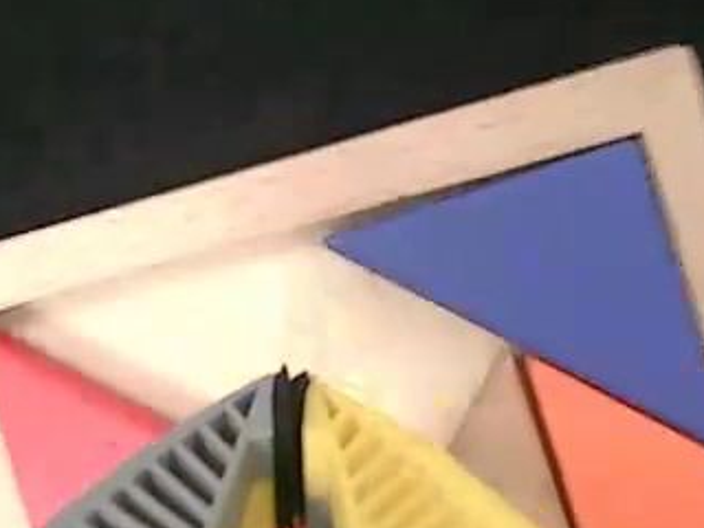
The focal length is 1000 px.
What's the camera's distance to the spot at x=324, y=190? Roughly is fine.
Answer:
6 inches
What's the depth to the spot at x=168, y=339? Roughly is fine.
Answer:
6 inches
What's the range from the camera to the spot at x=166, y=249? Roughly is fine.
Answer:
6 inches
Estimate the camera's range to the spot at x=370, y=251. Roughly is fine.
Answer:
6 inches
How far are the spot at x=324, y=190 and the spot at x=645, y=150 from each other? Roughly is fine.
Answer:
2 inches
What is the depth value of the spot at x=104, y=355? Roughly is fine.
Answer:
6 inches
